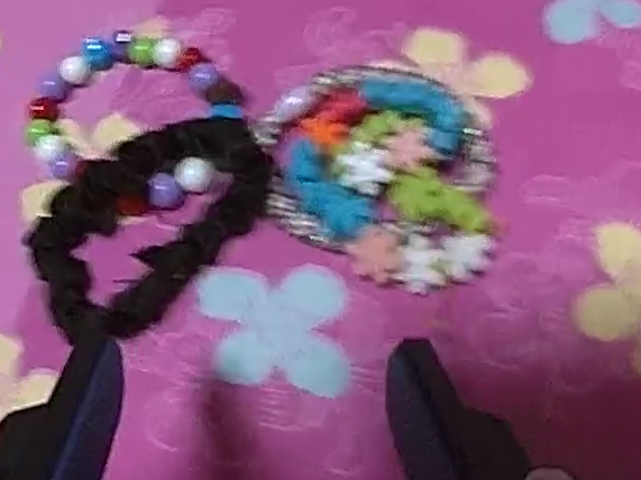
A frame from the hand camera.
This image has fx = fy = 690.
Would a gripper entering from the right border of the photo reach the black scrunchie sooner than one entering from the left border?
no
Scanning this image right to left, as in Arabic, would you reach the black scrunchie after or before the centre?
after
